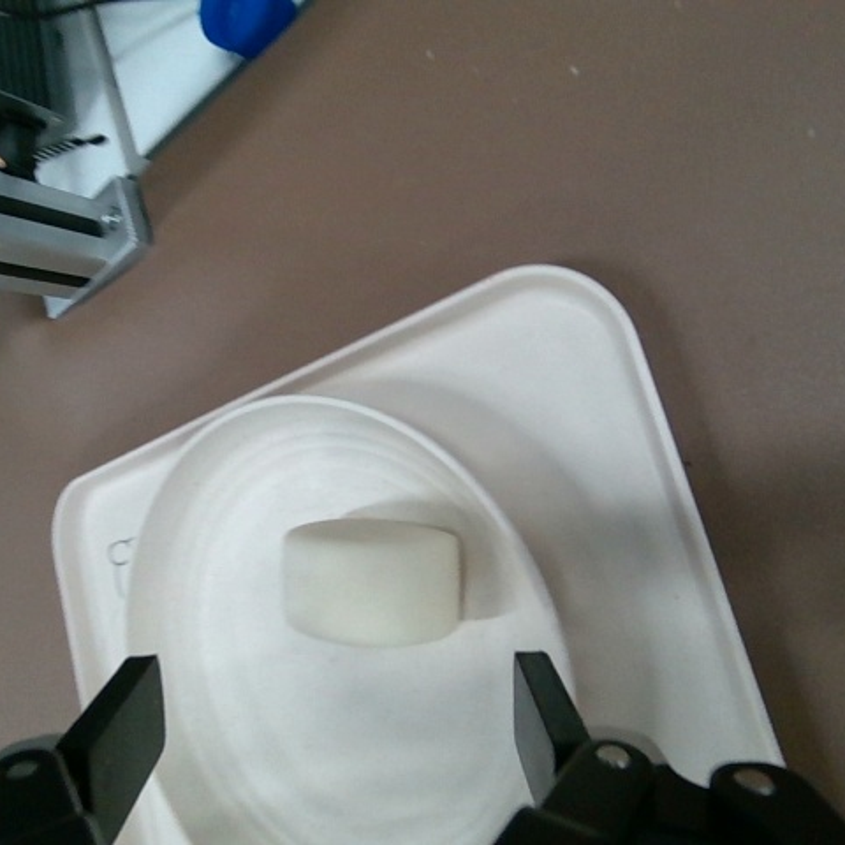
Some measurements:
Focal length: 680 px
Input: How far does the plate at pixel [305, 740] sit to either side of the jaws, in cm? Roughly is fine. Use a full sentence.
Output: The side-to-side move that centers the gripper on the plate at pixel [305, 740] is 2 cm to the left.
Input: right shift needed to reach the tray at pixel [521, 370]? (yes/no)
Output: yes
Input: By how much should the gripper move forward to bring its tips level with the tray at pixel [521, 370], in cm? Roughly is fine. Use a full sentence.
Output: Projected onto the approach axis, the distance from the fingertips to the tray at pixel [521, 370] comes to 7 cm.
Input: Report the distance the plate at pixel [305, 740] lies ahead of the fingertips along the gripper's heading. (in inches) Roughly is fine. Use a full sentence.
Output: The forward distance from the fingertips along the gripper's pointing direction to the plate at pixel [305, 740] is 4 in.
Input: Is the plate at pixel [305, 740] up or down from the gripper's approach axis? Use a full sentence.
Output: In the gripper frame, the vertical direction toward the plate at pixel [305, 740] is down.
